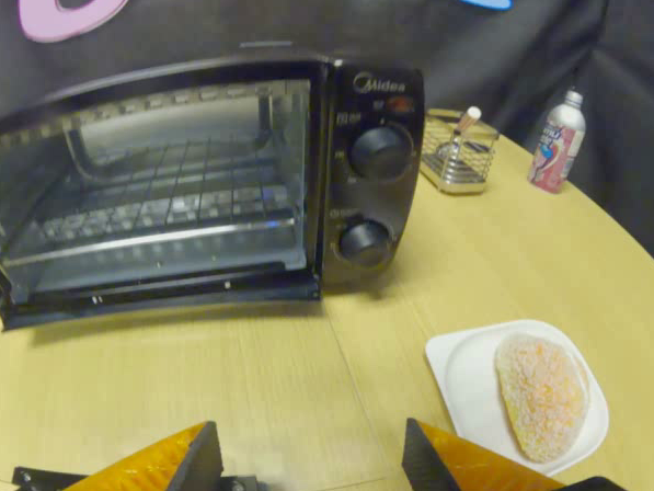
Please compute the straight-line distance between the white plate at (x=467, y=372) and the small bottle at (x=557, y=144). Round it.

around 0.42 meters

Does the camera see the surface at (x=59, y=237) from a shorter distance than the small bottle at (x=557, y=144)? (yes/no)

yes

Work out how far the white plate at (x=467, y=372) is from the camera's viewpoint. Round it.

around 0.22 meters

Based on this photo, what's the distance between the surface at (x=81, y=452) and the surface at (x=99, y=264)? Round it.

around 0.16 meters

the depth at the surface at (x=81, y=452)? Round it.

around 0.15 meters

How far from the camera would you say the surface at (x=141, y=161) is? Round it.

around 0.35 meters

Could you check which is nearer to the camera, the surface at (x=99, y=264) or the surface at (x=503, y=308)?

the surface at (x=99, y=264)

